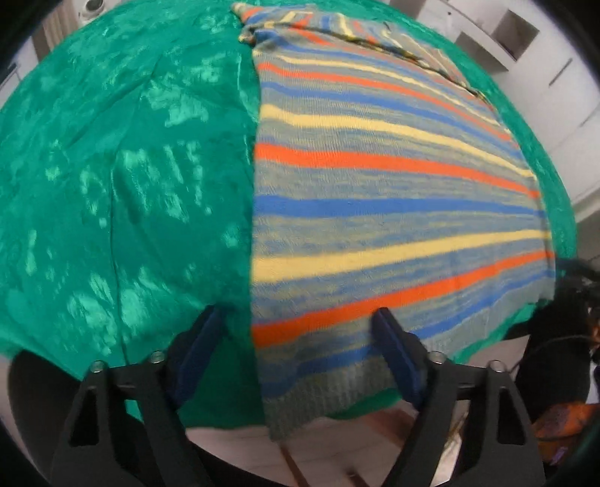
depth of pixel (231, 259) (centimeters)	9.6
pixel (244, 60) or pixel (313, 378) nearer camera	pixel (313, 378)
pixel (106, 189) z-depth (centimeters)	8.6
